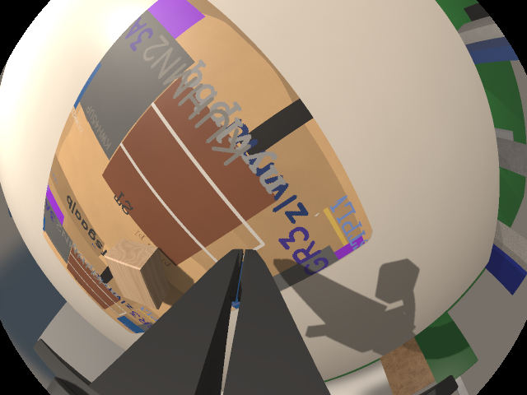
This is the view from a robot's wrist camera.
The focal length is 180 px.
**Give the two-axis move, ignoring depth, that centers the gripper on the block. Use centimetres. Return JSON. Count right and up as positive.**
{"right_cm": -7.9, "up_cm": -2.3}

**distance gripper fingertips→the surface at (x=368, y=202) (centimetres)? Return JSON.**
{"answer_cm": 9.1}

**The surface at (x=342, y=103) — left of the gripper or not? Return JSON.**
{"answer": false}

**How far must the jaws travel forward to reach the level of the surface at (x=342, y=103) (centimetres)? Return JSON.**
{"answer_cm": 1.9}

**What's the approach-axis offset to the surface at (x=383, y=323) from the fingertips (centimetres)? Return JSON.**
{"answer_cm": 3.3}

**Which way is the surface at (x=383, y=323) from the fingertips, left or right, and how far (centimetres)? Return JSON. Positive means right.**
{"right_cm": 18.7}

